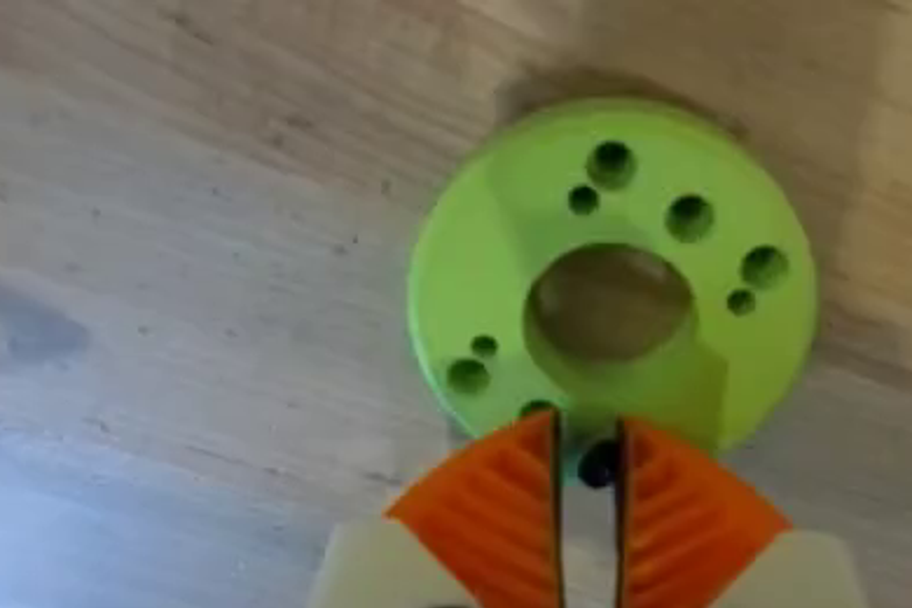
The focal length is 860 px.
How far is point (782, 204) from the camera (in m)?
0.192
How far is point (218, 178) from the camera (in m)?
0.191
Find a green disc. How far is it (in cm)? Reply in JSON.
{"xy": [611, 171], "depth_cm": 19.5}
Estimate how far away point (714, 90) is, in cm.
17.9
